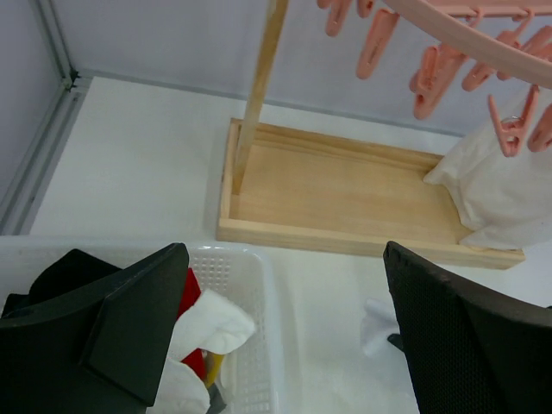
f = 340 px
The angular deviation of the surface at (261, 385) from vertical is 17°.
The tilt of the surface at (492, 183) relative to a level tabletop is 76°.
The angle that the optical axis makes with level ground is 55°.
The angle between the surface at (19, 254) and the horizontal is 73°.
